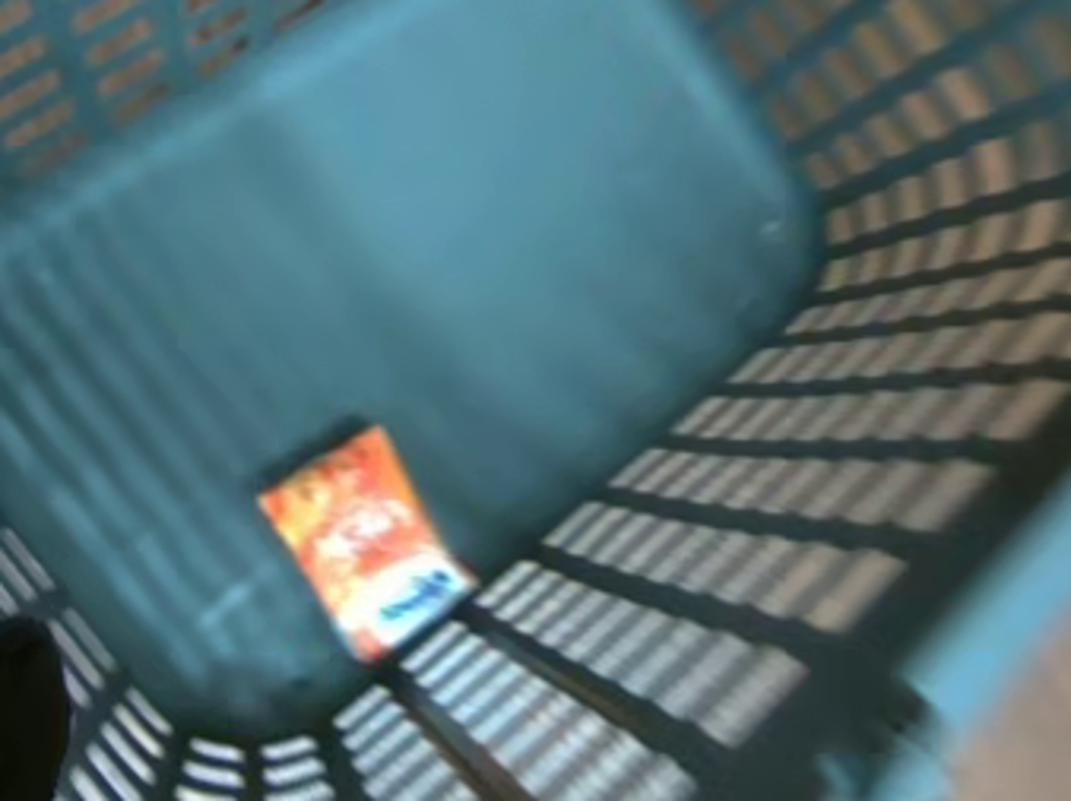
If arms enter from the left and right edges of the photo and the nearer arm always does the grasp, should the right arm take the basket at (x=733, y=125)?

yes

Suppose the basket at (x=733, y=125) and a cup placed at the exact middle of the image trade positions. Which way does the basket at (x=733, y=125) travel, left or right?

left

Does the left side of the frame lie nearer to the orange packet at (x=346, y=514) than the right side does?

yes

